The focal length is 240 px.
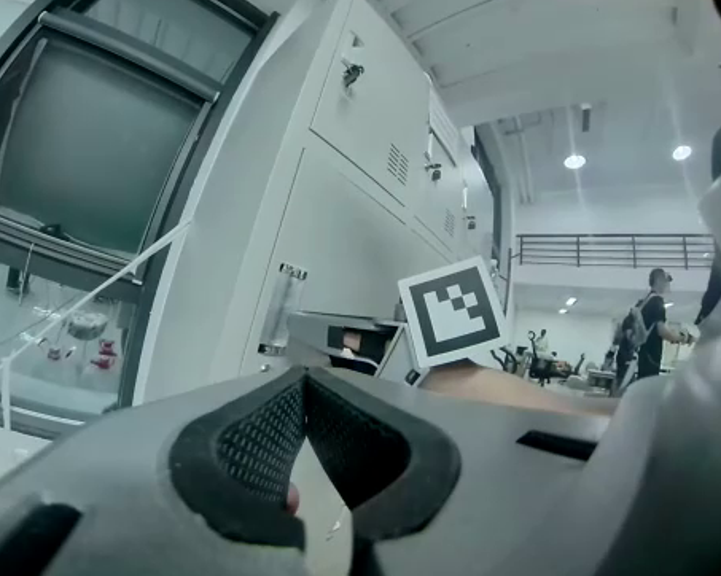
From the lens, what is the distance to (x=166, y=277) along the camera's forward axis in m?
0.62

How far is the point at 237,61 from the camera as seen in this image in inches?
31.25

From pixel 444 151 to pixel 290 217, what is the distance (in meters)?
0.57

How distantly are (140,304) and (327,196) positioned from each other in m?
0.78

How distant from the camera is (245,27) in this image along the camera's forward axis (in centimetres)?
76.6

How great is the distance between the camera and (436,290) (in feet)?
0.56

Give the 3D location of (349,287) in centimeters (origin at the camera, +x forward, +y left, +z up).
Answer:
(35.6, 1.6, 0.1)

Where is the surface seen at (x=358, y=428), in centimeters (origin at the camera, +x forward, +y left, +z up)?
(8.1, -0.1, -4.9)

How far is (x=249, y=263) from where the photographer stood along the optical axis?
0.754 ft

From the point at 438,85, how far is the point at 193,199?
6.265 ft

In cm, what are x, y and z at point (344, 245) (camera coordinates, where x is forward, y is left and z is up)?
(33.8, 2.2, 6.0)

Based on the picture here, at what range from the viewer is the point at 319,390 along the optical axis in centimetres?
10.0

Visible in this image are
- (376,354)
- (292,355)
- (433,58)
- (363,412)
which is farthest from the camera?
(433,58)

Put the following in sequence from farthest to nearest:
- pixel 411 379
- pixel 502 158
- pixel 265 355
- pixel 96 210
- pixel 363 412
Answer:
pixel 502 158
pixel 96 210
pixel 265 355
pixel 411 379
pixel 363 412

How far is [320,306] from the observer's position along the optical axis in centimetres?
31.7

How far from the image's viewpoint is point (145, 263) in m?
0.60

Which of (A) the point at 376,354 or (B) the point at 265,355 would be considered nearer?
(A) the point at 376,354

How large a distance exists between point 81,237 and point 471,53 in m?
2.40

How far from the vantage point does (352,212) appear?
0.34 m

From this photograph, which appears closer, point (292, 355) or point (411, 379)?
point (411, 379)

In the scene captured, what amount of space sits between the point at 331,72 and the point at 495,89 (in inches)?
67.15

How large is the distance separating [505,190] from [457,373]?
684.3 centimetres

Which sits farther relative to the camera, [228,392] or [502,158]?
[502,158]
